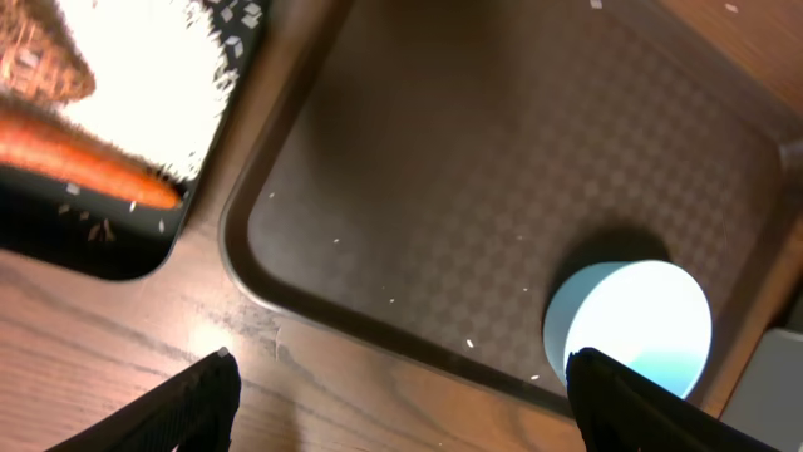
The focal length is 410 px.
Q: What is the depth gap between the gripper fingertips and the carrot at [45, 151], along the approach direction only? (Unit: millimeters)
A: about 125mm
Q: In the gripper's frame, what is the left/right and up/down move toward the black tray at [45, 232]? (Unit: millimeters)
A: 197mm left, then 28mm down
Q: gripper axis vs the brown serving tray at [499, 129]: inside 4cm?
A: no
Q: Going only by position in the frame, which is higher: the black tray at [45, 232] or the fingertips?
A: the black tray at [45, 232]
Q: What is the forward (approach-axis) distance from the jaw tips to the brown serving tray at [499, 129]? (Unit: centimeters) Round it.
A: about 21cm
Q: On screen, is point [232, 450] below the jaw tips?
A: yes
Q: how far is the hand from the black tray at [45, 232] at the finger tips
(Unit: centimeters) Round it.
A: about 24cm
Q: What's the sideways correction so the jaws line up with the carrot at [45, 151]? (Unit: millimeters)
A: 178mm left
